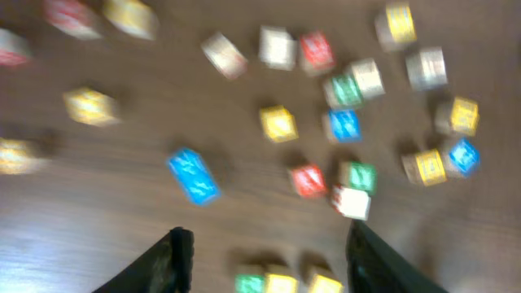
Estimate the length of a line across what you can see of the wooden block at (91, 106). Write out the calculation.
Actual span ≈ 7.2 cm
Opposite edges: (65, 101), (118, 112)
Span in pixels = √((118 - 65)² + (112 - 101)²) = 54 px
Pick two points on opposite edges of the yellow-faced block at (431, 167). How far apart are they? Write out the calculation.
Actual span ≈ 3.0 cm
Opposite edges: (419, 171), (442, 164)
Span in pixels = √((442 - 419)² + (171 - 164)²) = 24 px
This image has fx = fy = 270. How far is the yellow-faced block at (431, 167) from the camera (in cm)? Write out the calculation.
Depth = focal length × actual span / span in pixels = 270 × 3.0 / 24 = 33.8 cm
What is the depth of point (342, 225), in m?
0.352
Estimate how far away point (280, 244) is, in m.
0.347
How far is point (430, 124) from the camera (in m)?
0.366
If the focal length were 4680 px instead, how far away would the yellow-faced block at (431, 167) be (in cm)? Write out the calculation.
Depth = focal length × actual span / span in pixels = 4680 × 3.0 / 24 = 585.0 cm
